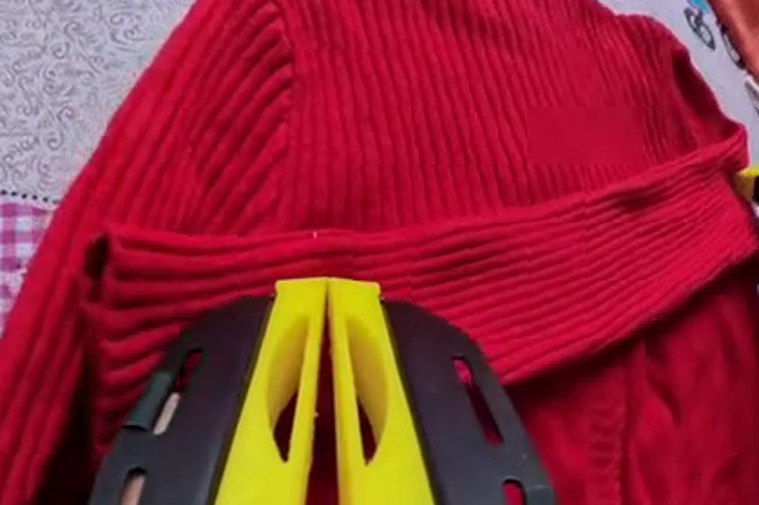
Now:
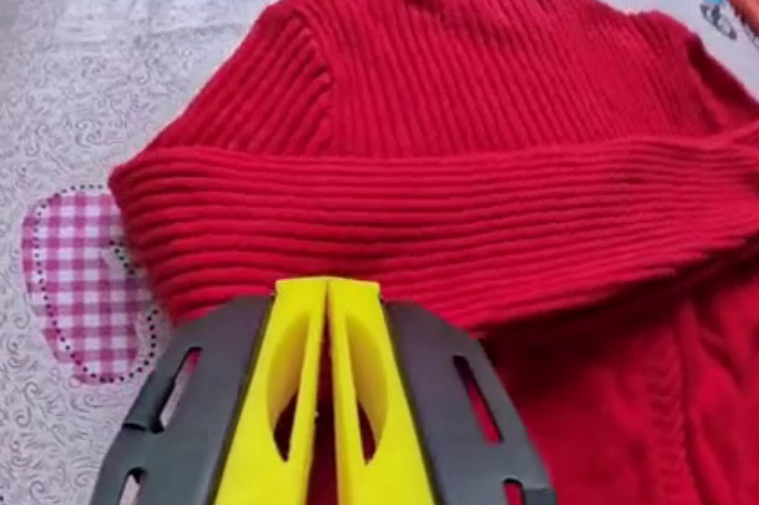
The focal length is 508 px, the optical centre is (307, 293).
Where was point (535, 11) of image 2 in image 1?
[525, 3]
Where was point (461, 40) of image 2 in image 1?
[441, 30]
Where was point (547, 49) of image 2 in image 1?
[533, 49]
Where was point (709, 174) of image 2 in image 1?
[678, 203]
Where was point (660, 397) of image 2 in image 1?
[602, 437]
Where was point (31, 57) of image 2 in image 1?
out of view
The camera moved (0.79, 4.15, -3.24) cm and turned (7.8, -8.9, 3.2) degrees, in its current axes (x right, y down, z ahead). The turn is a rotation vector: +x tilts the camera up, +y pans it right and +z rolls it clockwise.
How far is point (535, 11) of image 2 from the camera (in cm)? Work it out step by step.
Match in image 1: (525, 3)
Lens distortion: too large to triangulate
Depth ≈ 28.2 cm
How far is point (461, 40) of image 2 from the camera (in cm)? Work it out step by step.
Match in image 1: (441, 30)
Lens distortion: too large to triangulate
Depth ≈ 26.7 cm
